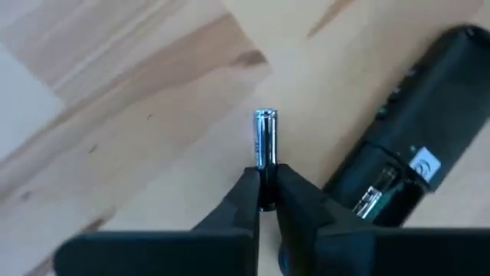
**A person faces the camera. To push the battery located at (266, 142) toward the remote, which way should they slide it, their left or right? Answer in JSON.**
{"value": "left"}

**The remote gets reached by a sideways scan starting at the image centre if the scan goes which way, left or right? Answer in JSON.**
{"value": "right"}

